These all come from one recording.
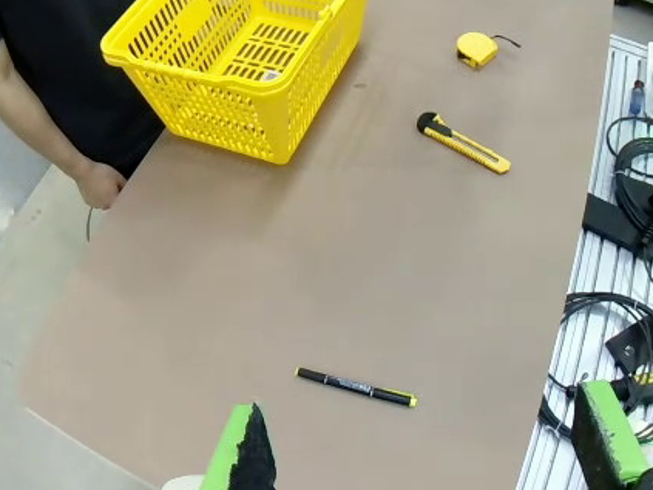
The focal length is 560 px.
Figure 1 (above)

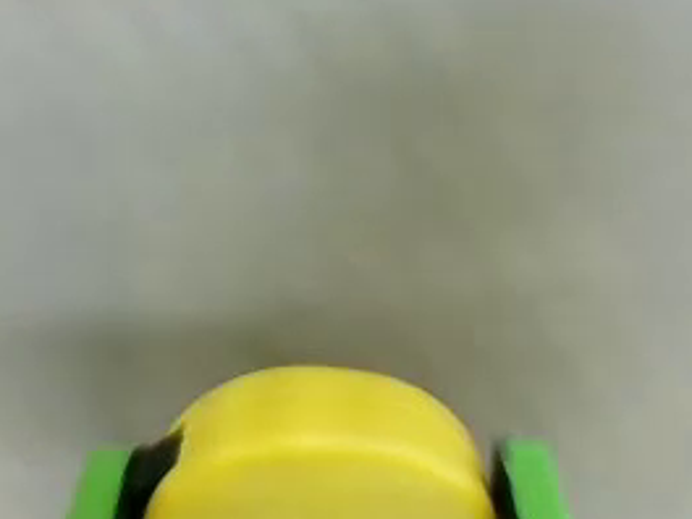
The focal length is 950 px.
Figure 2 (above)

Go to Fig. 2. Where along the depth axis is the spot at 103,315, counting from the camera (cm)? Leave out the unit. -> 17
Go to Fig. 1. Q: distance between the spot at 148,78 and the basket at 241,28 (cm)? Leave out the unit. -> 29
